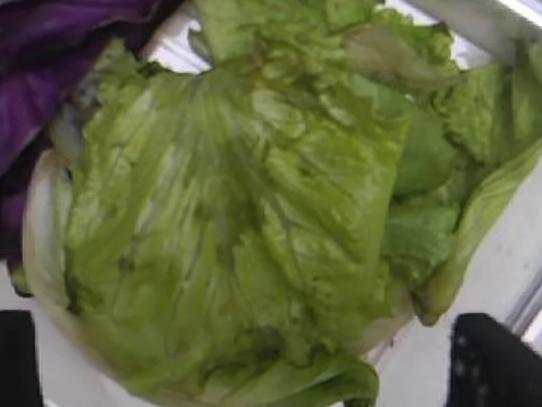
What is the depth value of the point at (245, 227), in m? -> 0.182 m or so.
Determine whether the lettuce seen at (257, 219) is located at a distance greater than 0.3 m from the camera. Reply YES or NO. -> NO
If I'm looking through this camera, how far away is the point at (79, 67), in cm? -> 18.6 cm or so.
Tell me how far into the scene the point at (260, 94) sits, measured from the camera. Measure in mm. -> It's about 174 mm away.
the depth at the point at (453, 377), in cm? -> It's about 11.8 cm away.
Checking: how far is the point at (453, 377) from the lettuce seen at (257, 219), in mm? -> Looks like 73 mm.
